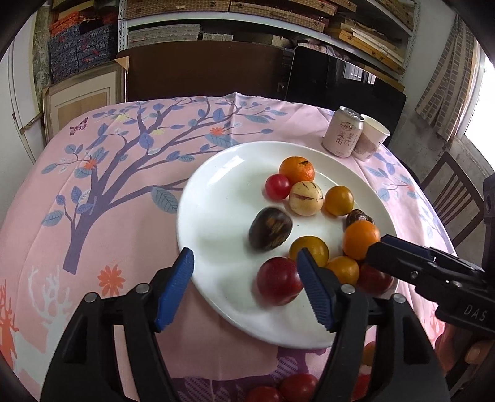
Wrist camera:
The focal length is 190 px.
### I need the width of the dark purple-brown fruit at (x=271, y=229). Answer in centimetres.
3 centimetres

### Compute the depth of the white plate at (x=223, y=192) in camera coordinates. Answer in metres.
0.22 metres

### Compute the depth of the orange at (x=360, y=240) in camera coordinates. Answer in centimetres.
14 centimetres

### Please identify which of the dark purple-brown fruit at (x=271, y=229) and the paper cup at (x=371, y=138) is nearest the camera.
the dark purple-brown fruit

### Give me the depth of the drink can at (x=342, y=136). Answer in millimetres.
302 millimetres

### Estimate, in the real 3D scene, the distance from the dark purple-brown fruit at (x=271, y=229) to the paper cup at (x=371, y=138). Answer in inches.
12 inches

